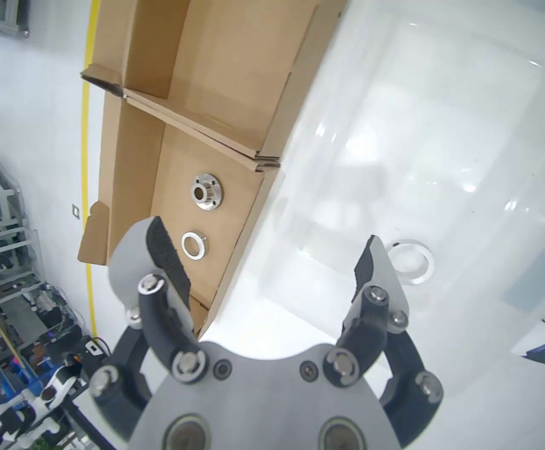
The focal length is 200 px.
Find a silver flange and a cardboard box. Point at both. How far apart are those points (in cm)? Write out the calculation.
Silver flange: at (207, 194), depth ≈ 29.1 cm
Cardboard box: at (207, 85), depth ≈ 26.8 cm
Offset in the image plane ≈ 14.6 cm
Depth offset = 29.1 − 26.8 = 2.3 cm
Total distance = √(offset in the image plane² + depth offset²) = √(14.6² + 2.3²) = 14.8 cm
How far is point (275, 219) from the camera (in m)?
0.28
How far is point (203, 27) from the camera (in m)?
0.25
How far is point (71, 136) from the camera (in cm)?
160.6
